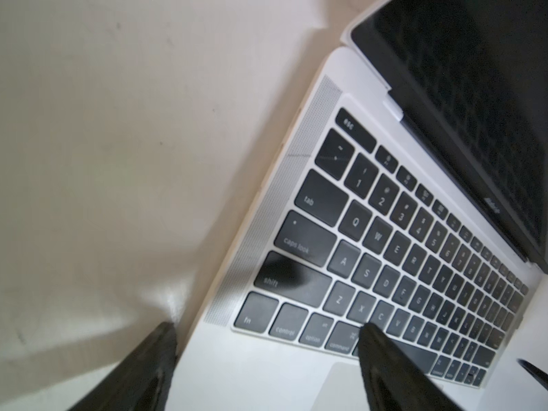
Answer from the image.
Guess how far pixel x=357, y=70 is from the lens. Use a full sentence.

Relative to the camera, pixel x=357, y=70 sits at a depth of 98mm.

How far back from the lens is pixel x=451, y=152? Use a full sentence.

Pixel x=451, y=152 is at a depth of 131mm.

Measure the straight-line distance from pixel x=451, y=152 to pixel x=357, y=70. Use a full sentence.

The estimated distance from pixel x=357, y=70 to pixel x=451, y=152 is 76mm.

